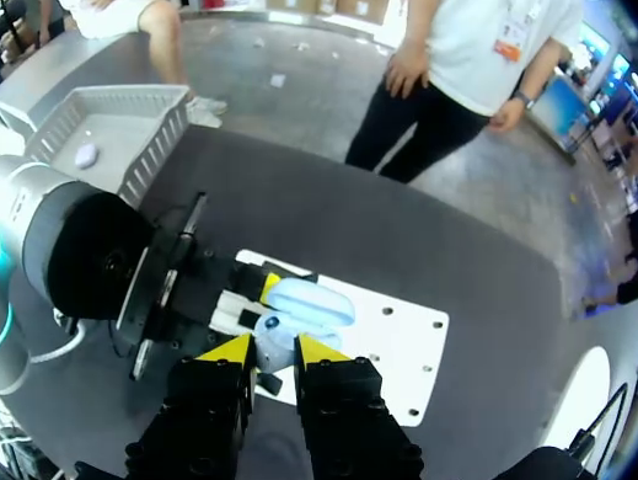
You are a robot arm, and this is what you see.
Camera distance of the earbud located at <273, 331>?
(1) 57.6cm (2) 122.3cm (3) 12.8cm (4) 27.1cm
Answer: (3)
Is it the case that the case located at <312, 304> is closer to the camera than the point at <126, 363>?
(1) No (2) Yes
Answer: (2)
Tell me whether the point at <101, 389> is closer to the camera than the point at <199, 352>.
(1) No (2) Yes
Answer: (1)
Estimate how far from the lens the point at <504, 223> is.
(1) 229.6cm (2) 131.8cm
Answer: (2)
What is the distance between the camera and the point at <196, 81>?
(1) 93.6cm (2) 146.6cm (3) 229.7cm (4) 59.7cm
Answer: (2)
Estimate depth: the point at <374, 250>.
(1) 90.1cm (2) 55.9cm (3) 21.5cm (4) 34.7cm
Answer: (4)
How far is the point at <78, 356> from where the picture was taken?
(1) 43.8cm (2) 21.5cm
Answer: (2)
